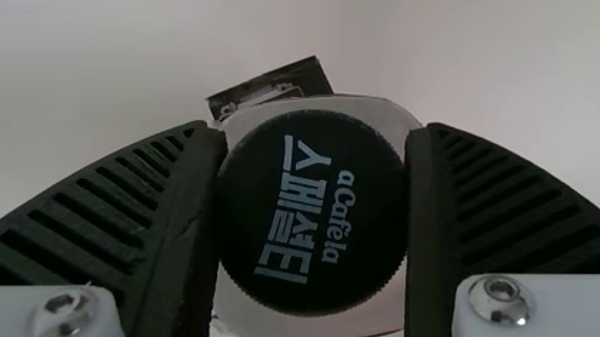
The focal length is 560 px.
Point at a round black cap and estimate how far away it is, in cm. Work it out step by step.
Location: (312, 186)
Edges: (312, 110), (312, 314)
Apparent span = 314 - 110 = 204 px
Physical span ≈ 3.8 cm
Depth = focal length * physical span / apparent span = 560 * 3.8 / 204 = 10.4 cm
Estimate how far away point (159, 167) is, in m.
0.106
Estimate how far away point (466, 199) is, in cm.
9.8
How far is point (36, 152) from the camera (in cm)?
29.7
